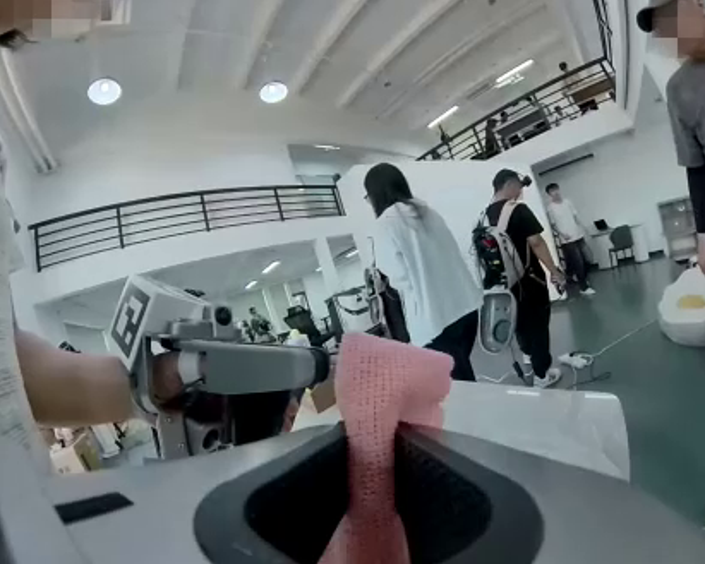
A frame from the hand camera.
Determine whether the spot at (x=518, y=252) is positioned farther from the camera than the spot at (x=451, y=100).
Nope
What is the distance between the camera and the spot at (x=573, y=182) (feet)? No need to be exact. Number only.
14
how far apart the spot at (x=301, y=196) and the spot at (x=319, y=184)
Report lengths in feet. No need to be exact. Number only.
3
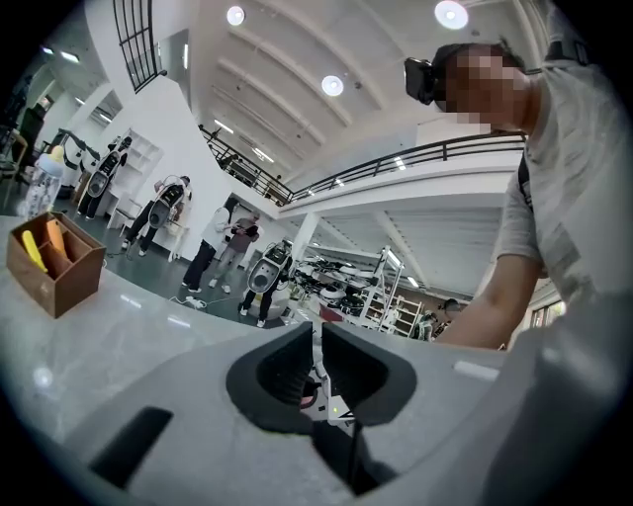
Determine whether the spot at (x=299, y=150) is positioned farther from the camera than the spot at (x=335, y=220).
Yep
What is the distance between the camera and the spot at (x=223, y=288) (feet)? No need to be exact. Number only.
9
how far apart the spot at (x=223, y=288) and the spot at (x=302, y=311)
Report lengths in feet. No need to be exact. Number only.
6
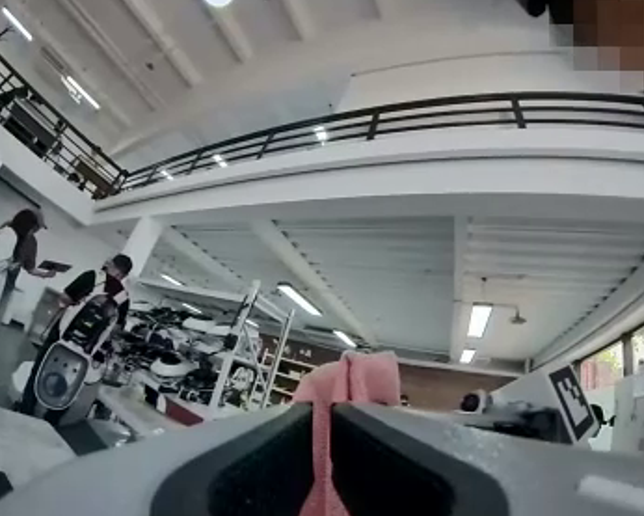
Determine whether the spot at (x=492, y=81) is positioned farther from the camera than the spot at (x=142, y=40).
Nope
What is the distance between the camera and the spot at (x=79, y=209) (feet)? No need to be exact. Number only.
14
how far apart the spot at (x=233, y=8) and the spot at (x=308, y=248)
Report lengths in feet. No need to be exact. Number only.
16
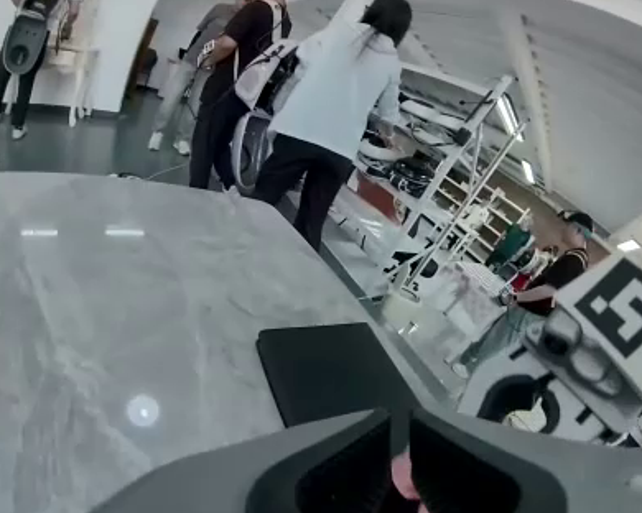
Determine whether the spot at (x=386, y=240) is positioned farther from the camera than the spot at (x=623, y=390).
Yep
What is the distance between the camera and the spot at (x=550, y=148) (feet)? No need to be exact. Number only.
10
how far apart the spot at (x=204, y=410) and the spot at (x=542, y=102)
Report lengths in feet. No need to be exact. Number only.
14
